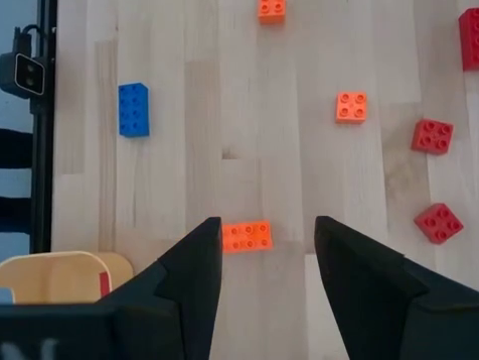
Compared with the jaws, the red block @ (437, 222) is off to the right.
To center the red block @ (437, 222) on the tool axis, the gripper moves 0.202 m to the right and 0.110 m down.
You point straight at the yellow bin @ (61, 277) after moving 0.236 m to the left and 0.214 m down.
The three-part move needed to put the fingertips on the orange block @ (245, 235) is 0.000 m to the left, 0.137 m down and 0.228 m forward.
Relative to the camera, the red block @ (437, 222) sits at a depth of 0.342 m.
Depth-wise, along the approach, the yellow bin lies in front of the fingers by 0.250 m.
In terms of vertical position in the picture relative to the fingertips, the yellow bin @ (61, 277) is further down.
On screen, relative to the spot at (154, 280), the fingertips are higher.
